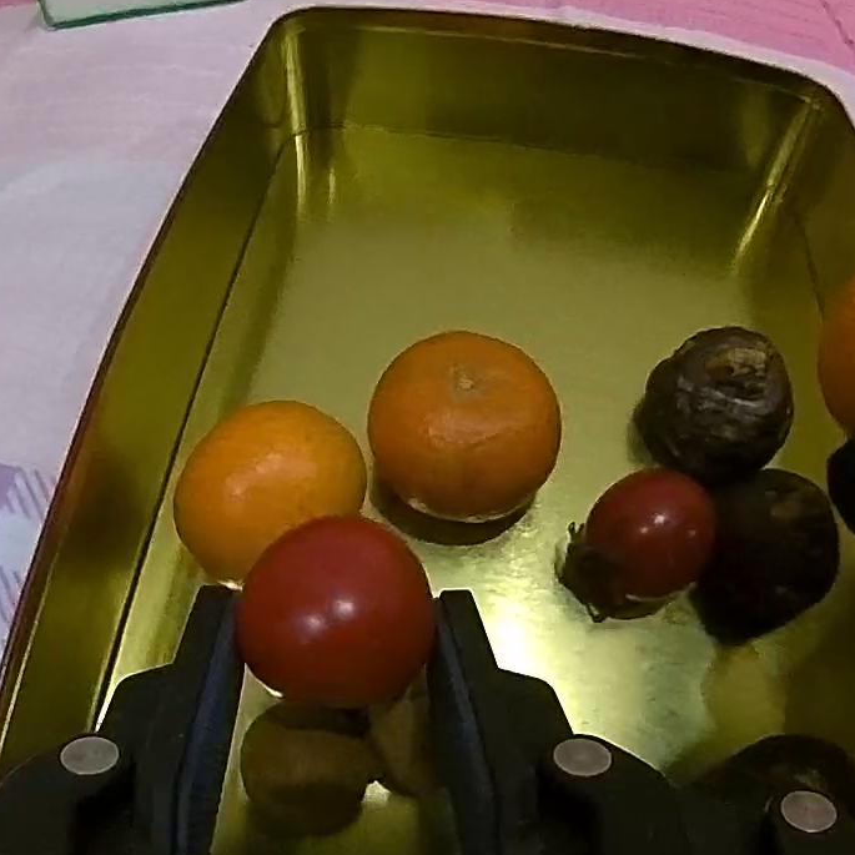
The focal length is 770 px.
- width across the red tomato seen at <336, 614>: 2.9 cm
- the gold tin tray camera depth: 23.2 cm
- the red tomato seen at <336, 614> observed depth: 10.2 cm
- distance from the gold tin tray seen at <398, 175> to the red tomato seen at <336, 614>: 16.6 cm
